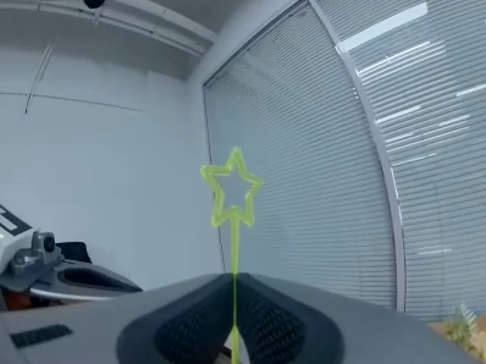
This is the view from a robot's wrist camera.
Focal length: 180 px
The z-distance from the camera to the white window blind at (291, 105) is 0.92m.
